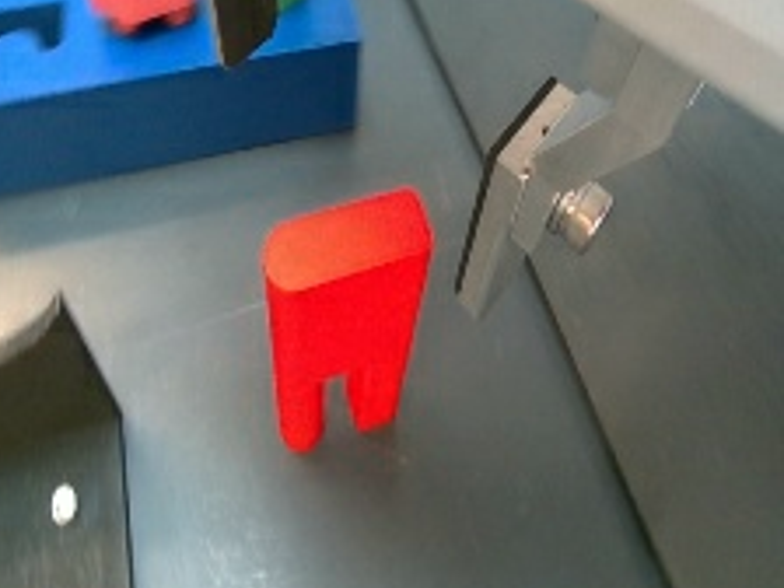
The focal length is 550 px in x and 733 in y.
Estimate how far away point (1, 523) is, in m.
0.220
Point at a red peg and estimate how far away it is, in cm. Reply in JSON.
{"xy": [344, 285], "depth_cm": 16.5}
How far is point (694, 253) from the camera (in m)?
0.226
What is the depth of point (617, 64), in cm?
9.0
